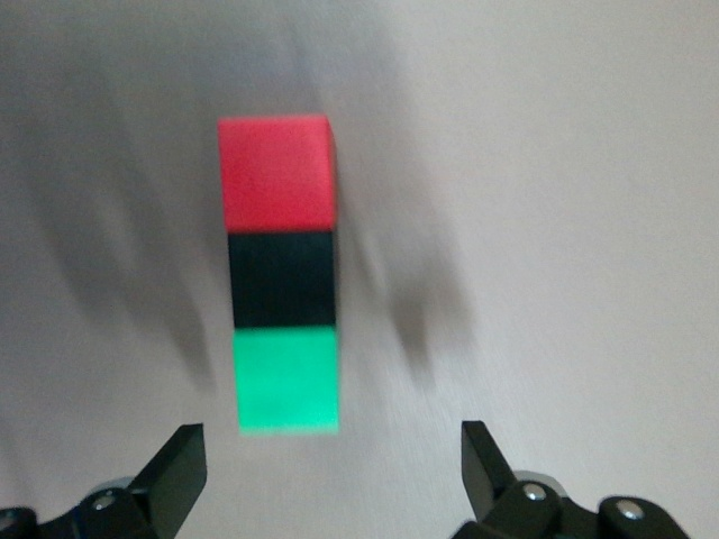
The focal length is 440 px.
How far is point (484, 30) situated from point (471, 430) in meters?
0.15

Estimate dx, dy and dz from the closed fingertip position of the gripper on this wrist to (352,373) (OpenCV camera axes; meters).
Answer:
(0.006, -0.016, 0.024)

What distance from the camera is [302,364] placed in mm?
142

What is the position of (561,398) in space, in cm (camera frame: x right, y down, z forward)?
(8.8, 5.6, 19.1)

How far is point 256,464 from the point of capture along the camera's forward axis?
0.637 ft

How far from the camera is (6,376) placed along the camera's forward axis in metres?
0.19

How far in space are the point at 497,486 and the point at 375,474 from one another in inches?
3.77

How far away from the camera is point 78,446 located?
191 mm

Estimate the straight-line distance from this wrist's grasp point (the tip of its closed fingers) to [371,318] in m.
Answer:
0.05

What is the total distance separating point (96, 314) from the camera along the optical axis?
0.599 feet

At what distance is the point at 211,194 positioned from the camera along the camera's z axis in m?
0.18

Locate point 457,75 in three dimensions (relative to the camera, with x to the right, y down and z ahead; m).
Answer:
(0.037, -0.077, 0.170)

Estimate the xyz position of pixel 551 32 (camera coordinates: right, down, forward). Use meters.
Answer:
(0.074, -0.093, 0.168)

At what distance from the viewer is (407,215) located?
178 mm

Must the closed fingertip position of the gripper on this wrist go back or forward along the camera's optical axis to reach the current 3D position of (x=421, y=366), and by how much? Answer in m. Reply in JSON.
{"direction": "forward", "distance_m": 0.024}

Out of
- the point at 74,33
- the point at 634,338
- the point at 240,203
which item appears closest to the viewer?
the point at 240,203

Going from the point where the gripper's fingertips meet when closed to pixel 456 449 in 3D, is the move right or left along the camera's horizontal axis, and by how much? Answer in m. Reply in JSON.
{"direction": "right", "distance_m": 0.053}

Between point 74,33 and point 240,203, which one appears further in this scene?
point 74,33

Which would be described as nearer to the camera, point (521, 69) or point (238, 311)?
point (238, 311)

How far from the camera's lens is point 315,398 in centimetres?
14.4

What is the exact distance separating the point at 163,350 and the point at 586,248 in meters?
0.18

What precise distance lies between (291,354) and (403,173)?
0.09 meters

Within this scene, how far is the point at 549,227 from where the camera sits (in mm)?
180

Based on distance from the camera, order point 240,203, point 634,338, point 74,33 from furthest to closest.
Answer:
point 634,338 → point 74,33 → point 240,203

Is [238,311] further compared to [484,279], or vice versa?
[484,279]

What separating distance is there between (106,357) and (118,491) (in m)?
0.09

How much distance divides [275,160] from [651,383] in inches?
7.28
